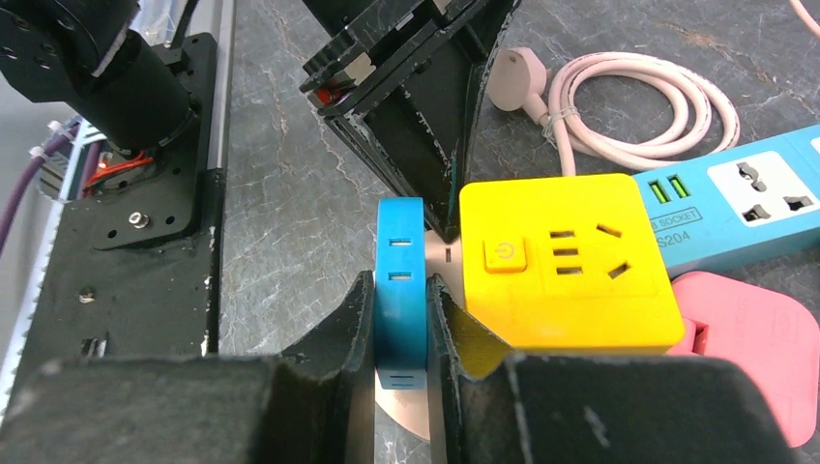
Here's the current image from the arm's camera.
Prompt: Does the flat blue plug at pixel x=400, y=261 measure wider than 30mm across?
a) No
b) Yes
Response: a

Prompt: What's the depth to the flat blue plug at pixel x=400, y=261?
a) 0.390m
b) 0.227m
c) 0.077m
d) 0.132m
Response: d

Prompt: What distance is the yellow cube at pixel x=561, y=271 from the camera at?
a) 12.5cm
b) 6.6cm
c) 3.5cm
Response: a

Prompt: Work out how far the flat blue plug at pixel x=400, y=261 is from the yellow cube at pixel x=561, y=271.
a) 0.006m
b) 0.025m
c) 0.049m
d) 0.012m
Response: c

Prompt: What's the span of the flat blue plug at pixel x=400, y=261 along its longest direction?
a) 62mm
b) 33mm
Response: a

